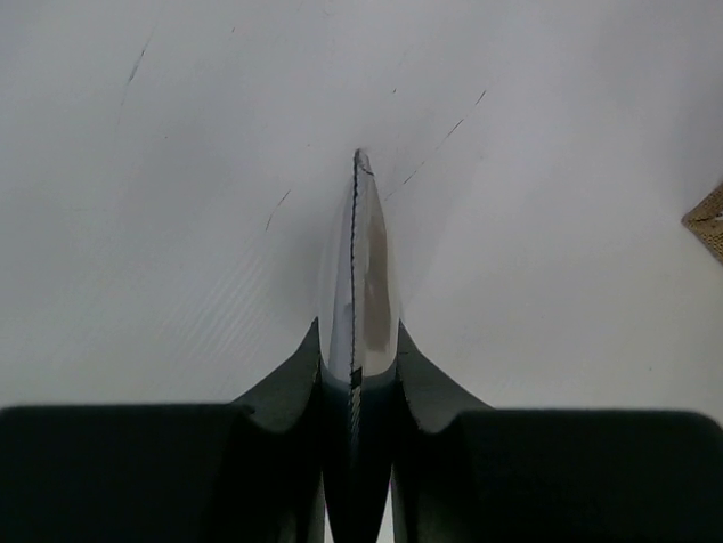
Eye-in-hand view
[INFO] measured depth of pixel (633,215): 28.1 cm
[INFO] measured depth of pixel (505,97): 28.4 cm
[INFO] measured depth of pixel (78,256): 26.4 cm
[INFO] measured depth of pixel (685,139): 28.7 cm
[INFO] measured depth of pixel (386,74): 28.2 cm
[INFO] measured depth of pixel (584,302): 27.5 cm
